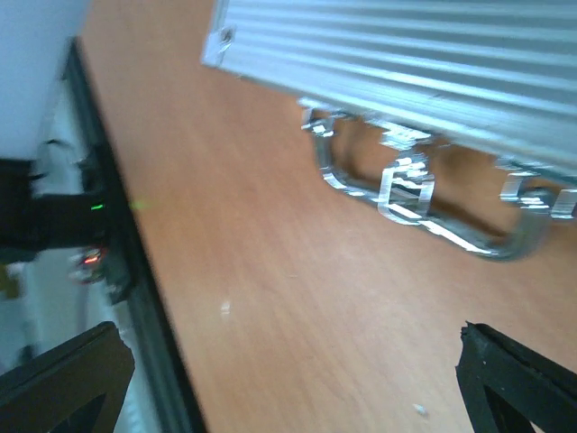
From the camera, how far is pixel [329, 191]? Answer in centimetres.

19.7 cm.

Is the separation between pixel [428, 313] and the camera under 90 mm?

No.

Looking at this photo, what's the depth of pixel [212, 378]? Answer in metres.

0.278 m.

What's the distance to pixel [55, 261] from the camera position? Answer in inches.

23.5 in.

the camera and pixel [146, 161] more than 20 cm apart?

Yes.

